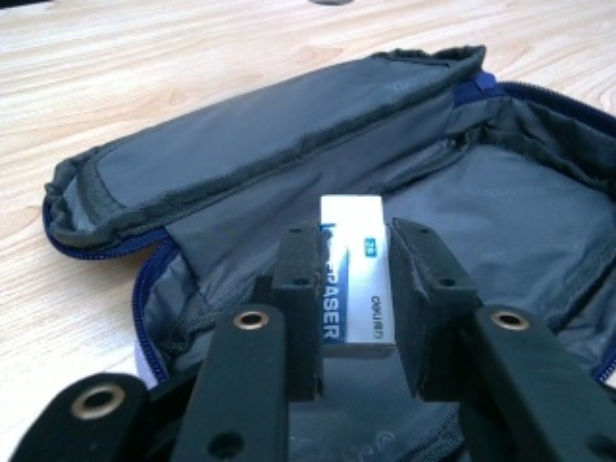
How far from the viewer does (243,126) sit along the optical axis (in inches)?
7.74

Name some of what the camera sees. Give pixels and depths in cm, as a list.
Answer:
- open pencil case (520, 181): 20.9 cm
- white eraser (353, 276): 10.7 cm

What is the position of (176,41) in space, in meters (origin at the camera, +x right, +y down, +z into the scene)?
(-0.098, -0.141, 0.310)

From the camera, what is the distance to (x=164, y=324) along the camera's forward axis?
0.14 m

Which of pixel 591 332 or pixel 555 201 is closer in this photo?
pixel 591 332

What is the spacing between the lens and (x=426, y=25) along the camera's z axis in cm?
33.4

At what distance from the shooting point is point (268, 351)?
2.50 inches

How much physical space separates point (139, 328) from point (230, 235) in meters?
0.05

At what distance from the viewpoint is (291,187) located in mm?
175

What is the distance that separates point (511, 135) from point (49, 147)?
0.834 ft

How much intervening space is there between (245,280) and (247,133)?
0.07 meters

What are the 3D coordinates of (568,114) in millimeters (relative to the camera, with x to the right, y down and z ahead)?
(126, -56, 199)

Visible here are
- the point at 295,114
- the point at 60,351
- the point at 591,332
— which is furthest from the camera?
the point at 295,114

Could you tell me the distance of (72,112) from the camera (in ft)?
0.83

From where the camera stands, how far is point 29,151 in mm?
231

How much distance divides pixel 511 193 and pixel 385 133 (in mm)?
71

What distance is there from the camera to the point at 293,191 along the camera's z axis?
0.18m

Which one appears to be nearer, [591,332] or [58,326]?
[591,332]
